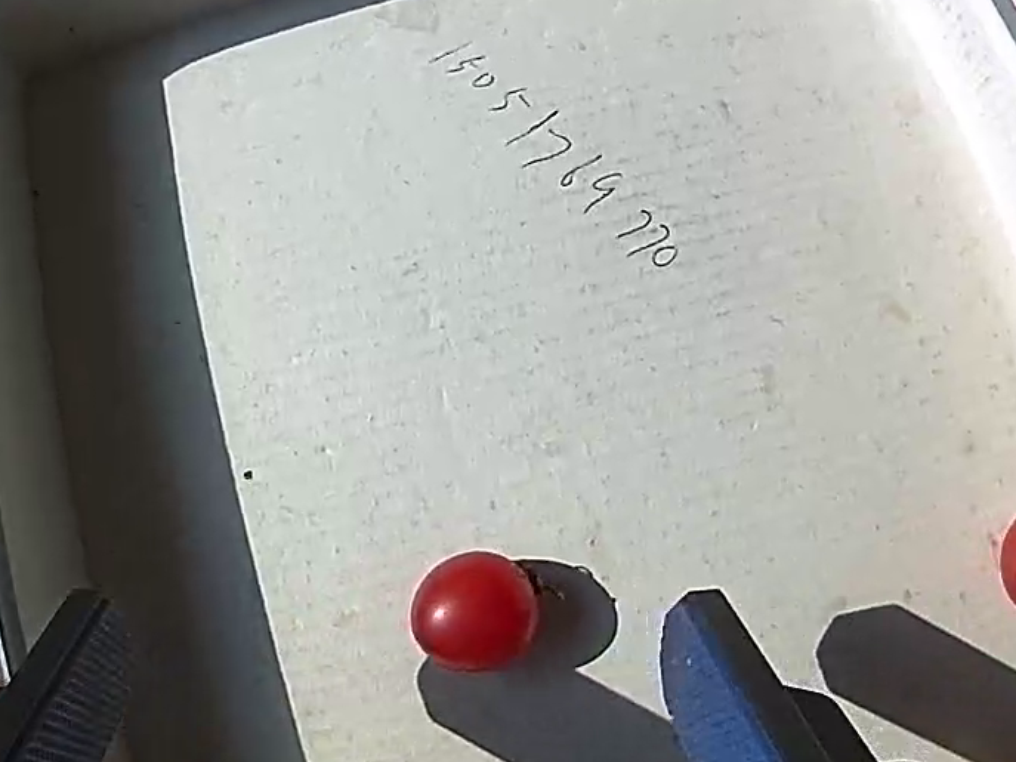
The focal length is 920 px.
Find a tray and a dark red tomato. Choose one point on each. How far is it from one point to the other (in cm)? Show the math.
Tray: at (315, 305), depth ≈ 17.1 cm
Dark red tomato: at (472, 611), depth ≈ 14.1 cm
Gap across the image ≈ 5.7 cm
Depth gap = 17.1 - 14.1 = 3.0 cm
Distance = √(gap across the image² + depth gap²) = √(5.7² + 3.0²) = 6.4 cm
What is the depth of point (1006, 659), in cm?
14.5
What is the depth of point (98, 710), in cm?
9.9
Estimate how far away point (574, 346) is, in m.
0.165
